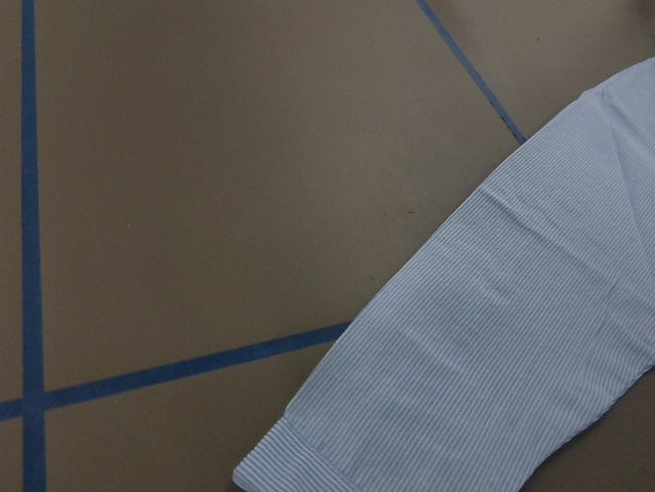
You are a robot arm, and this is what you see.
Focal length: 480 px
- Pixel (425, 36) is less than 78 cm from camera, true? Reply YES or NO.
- YES
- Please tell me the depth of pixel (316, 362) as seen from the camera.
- 28.6 cm
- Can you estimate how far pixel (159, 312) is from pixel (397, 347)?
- 14.7 cm
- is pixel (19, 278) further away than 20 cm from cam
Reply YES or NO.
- YES
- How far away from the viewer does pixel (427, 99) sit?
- 44.6 cm
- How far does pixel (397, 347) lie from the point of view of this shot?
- 29.7 cm
